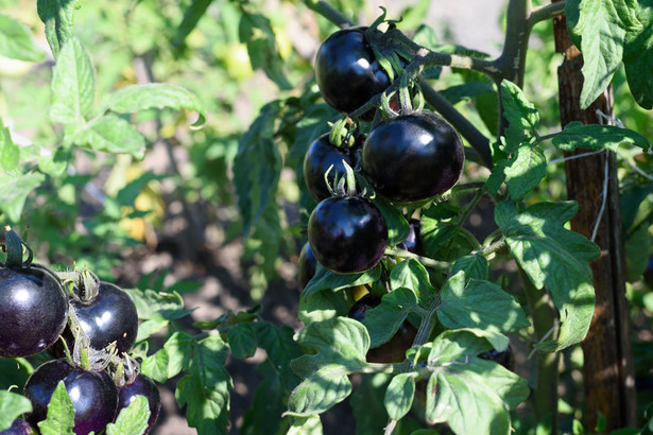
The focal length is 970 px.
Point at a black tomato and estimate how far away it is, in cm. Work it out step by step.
Position in the image: (413, 157)
Opposite edges: (362, 166), (463, 149)
Size in pixels = √((463 - 362)² + (166 - 149)²) = 102 px
Physical size ≈ 5.3 cm
Depth = focal length × physical size / size in pixels = 970 × 5.3 / 102 = 50.4 cm
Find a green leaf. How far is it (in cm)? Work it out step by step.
Position in the image: (553, 260)
Opposite edges: (528, 208), (586, 333)
Size in pixels = √((586 - 528)² + (333 - 208)²) = 138 px
Physical size ≈ 7.3 cm
Depth = focal length × physical size / size in pixels = 970 × 7.3 / 138 = 51.3 cm
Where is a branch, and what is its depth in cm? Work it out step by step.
Position in the image: (459, 122)
Opposite edges: (419, 80), (492, 167)
Size in pixels = √((492 - 419)² + (167 - 80)²) = 114 px
Physical size ≈ 7.2 cm
Depth = focal length × physical size / size in pixels = 970 × 7.2 / 114 = 61.3 cm
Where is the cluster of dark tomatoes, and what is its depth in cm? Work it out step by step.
Position in the image: (378, 167)
Opposite edges: (365, 30), (368, 358)
Size in pixels = √((368 - 365)² + (358 - 30)²) = 328 px
Physical size ≈ 17.3 cm
Depth = focal length × physical size / size in pixels = 970 × 17.3 / 328 = 51.2 cm
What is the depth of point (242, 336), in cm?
61.3
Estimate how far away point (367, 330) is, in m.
0.512
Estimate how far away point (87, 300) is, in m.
0.531
